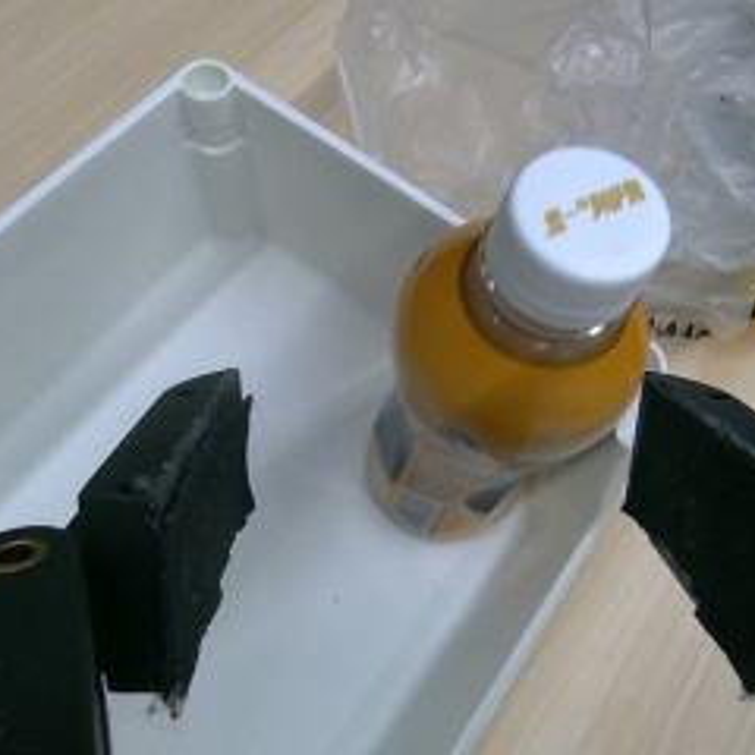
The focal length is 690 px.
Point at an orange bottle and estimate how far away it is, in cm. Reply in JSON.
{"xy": [520, 325], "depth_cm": 13.1}
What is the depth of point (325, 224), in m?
0.268
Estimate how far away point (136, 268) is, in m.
0.272
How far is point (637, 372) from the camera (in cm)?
15.0
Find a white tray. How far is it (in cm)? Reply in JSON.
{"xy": [212, 246], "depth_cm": 29.9}
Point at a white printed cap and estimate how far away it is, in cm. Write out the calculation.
Position in the image: (583, 224)
Endpoints: (539, 318), (619, 158)
Size in the image = √((619 − 539)² + (318 − 158)²) = 179 px
Real size ≈ 3.2 cm
Depth = focal length × real size ÷ size in the image = 690 × 3.2 ÷ 179 = 12.3 cm
